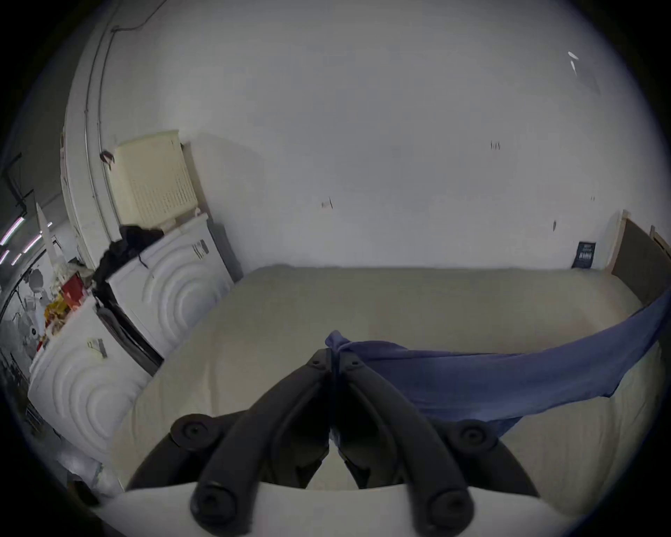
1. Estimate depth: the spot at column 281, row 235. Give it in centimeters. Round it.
It's roughly 89cm from the lens.
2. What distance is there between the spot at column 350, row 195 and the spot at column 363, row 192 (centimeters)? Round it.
Close to 5cm.
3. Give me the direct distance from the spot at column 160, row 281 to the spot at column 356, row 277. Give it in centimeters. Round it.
approx 79cm
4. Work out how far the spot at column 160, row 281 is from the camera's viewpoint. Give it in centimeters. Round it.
That's 59cm.
